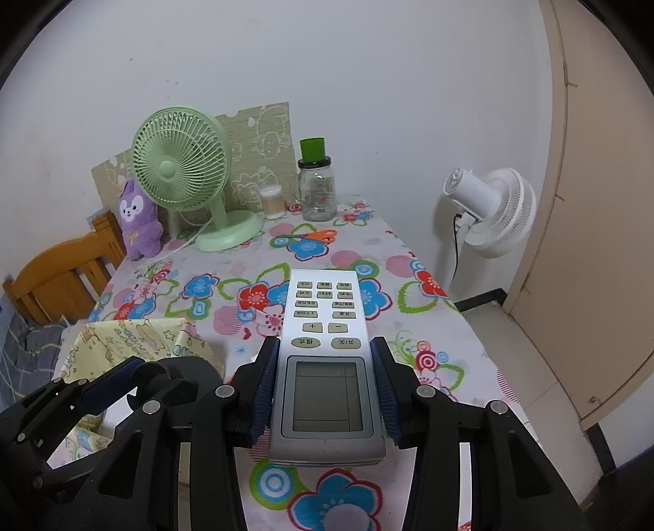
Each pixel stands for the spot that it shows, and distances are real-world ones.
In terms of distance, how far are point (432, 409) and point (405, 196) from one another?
29.55 inches

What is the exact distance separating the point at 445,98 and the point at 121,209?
95.1 centimetres

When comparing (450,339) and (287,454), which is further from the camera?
(450,339)

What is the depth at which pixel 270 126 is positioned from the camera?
1.733ft

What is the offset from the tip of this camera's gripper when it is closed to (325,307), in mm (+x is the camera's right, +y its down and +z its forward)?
(-1, -21, 5)

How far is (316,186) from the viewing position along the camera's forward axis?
51.1 cm

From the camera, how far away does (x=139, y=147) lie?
323mm

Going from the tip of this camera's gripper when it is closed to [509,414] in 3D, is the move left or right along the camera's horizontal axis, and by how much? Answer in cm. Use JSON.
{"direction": "right", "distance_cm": 5.9}

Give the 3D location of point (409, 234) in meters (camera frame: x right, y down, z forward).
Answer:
(0.288, -0.152, 0.809)

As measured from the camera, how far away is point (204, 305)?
0.377 metres

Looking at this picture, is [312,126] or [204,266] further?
[312,126]

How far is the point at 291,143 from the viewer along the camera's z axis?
1.864ft

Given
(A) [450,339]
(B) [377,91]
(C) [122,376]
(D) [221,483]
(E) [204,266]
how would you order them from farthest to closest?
1. (B) [377,91]
2. (E) [204,266]
3. (A) [450,339]
4. (C) [122,376]
5. (D) [221,483]

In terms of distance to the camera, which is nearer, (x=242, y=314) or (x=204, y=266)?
(x=242, y=314)

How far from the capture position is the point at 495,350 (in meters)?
1.003

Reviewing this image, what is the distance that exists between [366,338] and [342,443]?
2.10 inches

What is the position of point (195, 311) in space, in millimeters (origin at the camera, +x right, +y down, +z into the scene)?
(-210, 52, 368)

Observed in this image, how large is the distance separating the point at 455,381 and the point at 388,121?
633 mm

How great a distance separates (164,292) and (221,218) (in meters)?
0.215

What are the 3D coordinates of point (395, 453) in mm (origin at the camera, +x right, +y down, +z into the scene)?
(68, 166, 192)

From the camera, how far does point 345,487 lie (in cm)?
17.1

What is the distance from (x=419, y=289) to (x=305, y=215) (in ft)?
1.040

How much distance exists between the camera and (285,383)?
0.319ft

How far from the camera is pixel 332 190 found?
0.531m

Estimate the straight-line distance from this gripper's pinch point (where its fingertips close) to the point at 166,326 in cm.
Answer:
19.0

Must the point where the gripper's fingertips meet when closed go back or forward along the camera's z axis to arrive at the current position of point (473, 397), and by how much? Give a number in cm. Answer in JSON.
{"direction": "forward", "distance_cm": 9.2}

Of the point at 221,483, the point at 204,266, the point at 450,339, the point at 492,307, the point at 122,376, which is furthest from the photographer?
the point at 492,307
